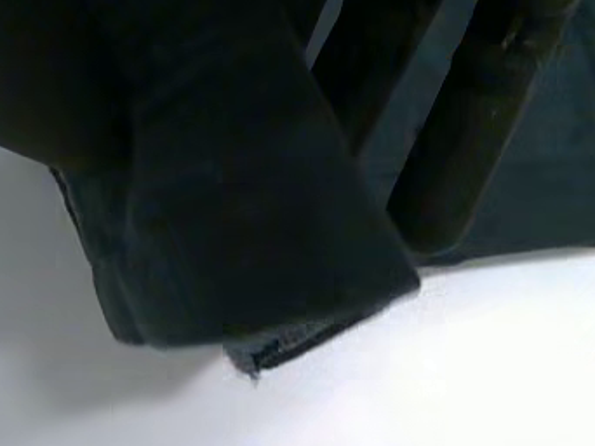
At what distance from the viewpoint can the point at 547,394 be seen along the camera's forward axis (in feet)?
1.060

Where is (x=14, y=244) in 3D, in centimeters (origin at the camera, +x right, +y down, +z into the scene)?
(-7.8, 0.6, 18.3)

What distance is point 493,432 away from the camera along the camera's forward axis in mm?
292

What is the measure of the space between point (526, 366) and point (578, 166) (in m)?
0.132

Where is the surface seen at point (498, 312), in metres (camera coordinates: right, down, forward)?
(0.089, 0.040, 0.317)

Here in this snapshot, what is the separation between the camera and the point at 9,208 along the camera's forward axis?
0.185 meters

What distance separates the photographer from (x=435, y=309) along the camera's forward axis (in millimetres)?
291

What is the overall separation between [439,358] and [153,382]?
13.0 centimetres

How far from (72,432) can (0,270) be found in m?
0.048

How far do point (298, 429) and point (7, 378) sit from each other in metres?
0.099

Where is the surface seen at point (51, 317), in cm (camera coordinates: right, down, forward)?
(-6.8, 2.6, 18.4)

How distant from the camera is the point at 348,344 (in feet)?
0.835

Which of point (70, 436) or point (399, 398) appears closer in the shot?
point (70, 436)

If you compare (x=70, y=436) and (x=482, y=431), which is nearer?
(x=70, y=436)

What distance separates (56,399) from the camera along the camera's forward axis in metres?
0.179

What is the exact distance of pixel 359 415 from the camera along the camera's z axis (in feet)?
0.814

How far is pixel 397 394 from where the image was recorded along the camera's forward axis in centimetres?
26.4

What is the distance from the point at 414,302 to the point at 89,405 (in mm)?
145

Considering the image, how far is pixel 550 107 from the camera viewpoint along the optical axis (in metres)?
0.395
